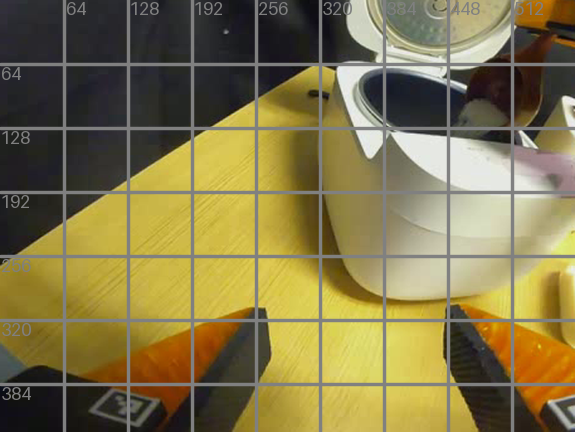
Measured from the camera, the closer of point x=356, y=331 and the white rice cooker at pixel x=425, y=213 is the white rice cooker at pixel x=425, y=213.
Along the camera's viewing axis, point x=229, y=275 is 378 millimetres out.
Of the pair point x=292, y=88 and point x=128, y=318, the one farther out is point x=292, y=88.
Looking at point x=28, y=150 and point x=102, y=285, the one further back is point x=28, y=150.
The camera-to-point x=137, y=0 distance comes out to 696 millimetres.
